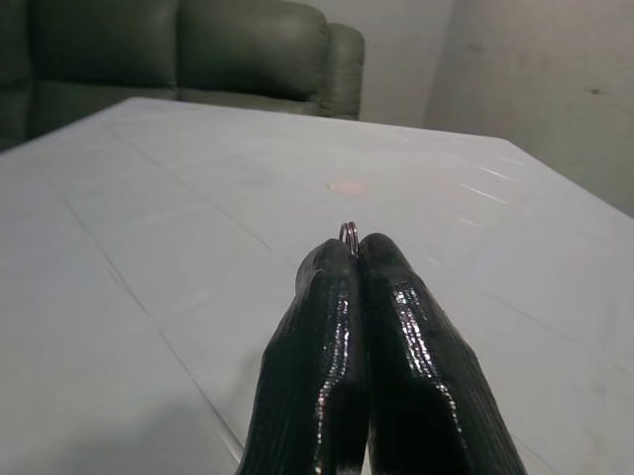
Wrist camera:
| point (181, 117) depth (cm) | 84 |
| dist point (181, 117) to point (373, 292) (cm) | 86 |
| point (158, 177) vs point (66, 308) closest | point (66, 308) |
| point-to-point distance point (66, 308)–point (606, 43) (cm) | 115 |
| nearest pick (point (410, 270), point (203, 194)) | point (410, 270) |
